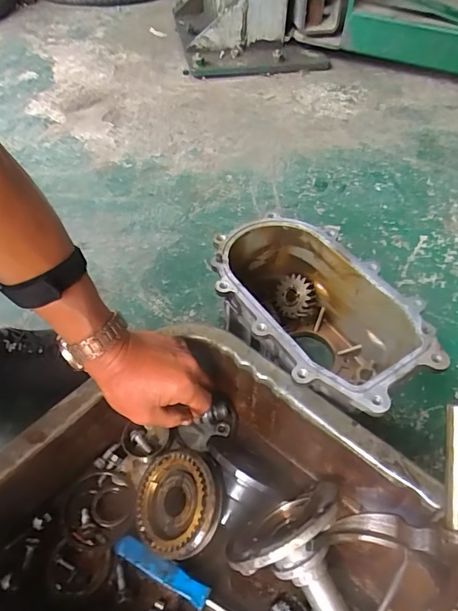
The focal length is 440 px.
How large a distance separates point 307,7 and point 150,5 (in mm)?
507

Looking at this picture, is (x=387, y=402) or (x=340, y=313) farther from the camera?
(x=340, y=313)

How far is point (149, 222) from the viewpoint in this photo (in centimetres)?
72.9

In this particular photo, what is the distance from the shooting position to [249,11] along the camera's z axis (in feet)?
3.337

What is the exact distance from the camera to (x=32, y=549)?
0.413m

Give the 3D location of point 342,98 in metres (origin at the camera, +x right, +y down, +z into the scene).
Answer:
(0.260, -0.477, 1.005)

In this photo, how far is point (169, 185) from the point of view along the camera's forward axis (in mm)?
791

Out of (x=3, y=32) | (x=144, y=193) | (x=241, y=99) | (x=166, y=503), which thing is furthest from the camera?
(x=3, y=32)

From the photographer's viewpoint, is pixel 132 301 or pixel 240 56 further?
pixel 240 56

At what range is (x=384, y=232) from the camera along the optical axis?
71.7 cm

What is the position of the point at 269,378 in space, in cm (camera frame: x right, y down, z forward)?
(4.1, 7.2, 43.4)

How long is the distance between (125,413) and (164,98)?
82.7 centimetres

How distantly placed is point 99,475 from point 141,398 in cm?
12.4

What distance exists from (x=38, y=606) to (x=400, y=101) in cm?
108.5

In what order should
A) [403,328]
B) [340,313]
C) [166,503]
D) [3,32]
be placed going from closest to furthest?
1. [166,503]
2. [403,328]
3. [340,313]
4. [3,32]

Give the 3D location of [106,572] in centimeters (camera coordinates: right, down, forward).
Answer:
(-11.4, 24.9, 41.0)

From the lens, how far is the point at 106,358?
391mm

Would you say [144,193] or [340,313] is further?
[144,193]

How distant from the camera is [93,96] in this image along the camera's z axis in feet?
3.252

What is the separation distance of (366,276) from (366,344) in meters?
0.094

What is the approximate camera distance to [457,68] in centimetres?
98.3

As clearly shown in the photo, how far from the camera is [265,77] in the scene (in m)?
1.048

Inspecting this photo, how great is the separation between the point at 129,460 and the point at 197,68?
2.994ft
